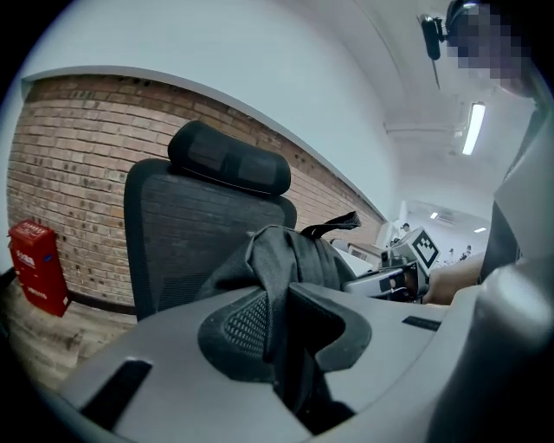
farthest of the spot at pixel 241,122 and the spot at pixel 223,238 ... the spot at pixel 241,122
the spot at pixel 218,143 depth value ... 12 inches
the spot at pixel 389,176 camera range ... 76 inches
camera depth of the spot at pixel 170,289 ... 10 inches
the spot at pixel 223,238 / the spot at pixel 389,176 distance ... 113 inches
